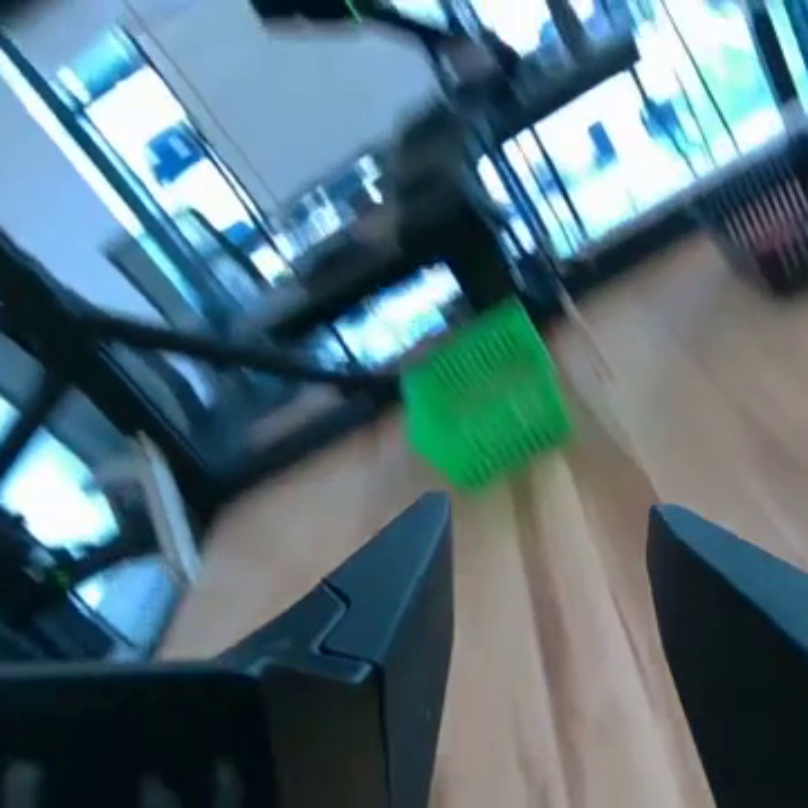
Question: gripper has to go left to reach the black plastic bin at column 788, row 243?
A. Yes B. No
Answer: B

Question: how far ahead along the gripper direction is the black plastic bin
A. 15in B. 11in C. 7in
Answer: A

